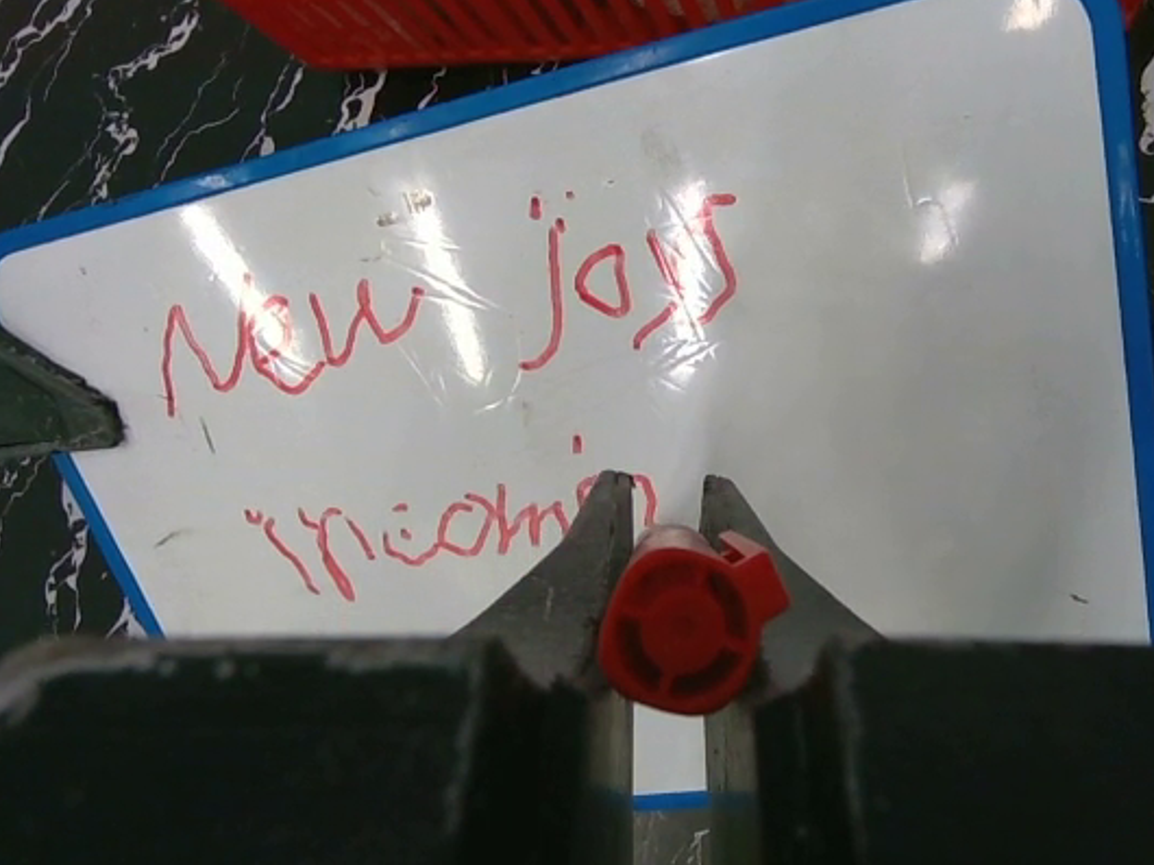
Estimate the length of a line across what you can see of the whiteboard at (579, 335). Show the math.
Real size ≈ 27.9 cm
Edge pixels: (85, 378), (1143, 287)
Apparent size = √((1143 - 85)² + (378 - 287)²) = 1062 px
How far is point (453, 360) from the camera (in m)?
0.222
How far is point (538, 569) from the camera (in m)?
0.101
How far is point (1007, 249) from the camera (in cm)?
18.8
